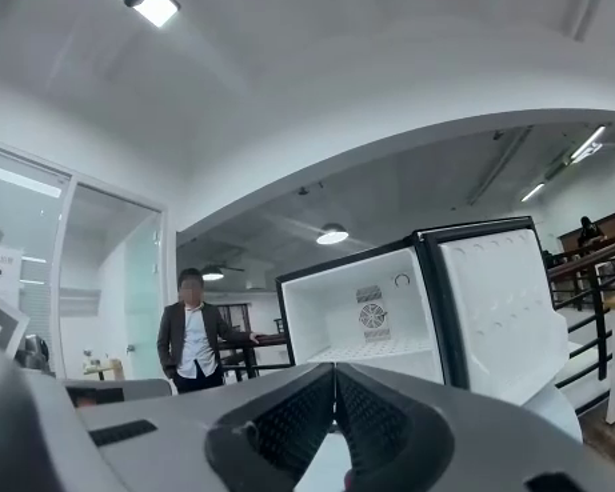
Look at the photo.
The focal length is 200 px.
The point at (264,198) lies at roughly 1.73 m from the camera.
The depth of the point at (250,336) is 1.40 m.
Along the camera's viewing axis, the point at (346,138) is 1.38 m out.
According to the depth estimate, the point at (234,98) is 2.06 m from the camera.
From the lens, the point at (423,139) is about 1.23 m away.
